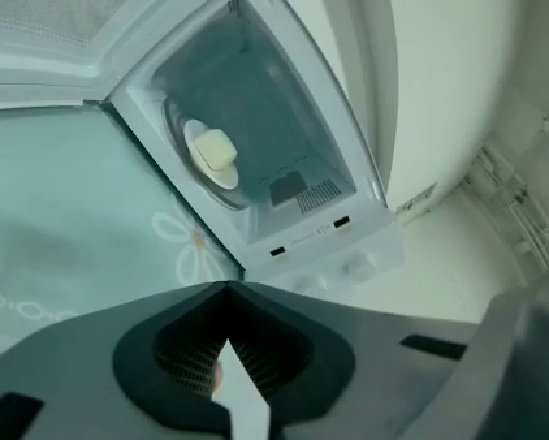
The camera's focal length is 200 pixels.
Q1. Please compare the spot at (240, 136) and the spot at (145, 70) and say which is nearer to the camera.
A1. the spot at (145, 70)

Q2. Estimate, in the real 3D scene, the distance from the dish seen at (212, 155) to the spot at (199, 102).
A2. 23.5 centimeters

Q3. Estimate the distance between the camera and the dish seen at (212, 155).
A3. 25.6 centimeters

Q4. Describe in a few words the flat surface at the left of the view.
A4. pale teal with a white floral pattern

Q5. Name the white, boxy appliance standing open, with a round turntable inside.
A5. a microwave oven

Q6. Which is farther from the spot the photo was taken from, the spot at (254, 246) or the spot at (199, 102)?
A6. the spot at (199, 102)

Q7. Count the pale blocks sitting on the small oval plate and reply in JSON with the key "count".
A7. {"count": 1}

